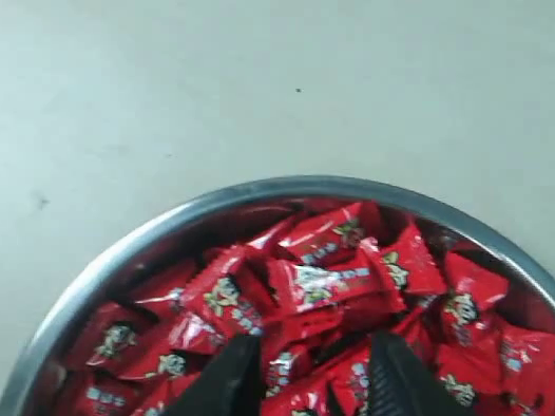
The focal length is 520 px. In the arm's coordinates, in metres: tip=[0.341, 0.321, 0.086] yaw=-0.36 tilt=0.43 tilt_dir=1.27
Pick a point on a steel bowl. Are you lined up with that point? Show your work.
Steel bowl: at (223, 215)
Going straight down, the gripper lands at: (318, 332)
Gap right in the picture ~ -0.036 m
Gap up in the picture ~ 0.042 m
Picture right, in the arm's axes = (cos(yaw), sin(yaw)) = (cos(-0.36), sin(-0.36)) = (0.936, -0.352)
Picture up, in the arm's axes = (-sin(yaw), cos(yaw)) = (0.352, 0.936)
Move = gap right * picture right + gap up * picture up = -0.036 * (0.936, -0.352) + 0.042 * (0.352, 0.936) = (-0.019, 0.052) m
New position = tip + move = (0.341, 0.321) + (-0.019, 0.052) = (0.322, 0.373) m
Distance to move = sqrt((-0.019)**2 + 0.052**2) = 0.055 m
Lined up (within 0.02 m)? 0.055 >= 0.02, so no
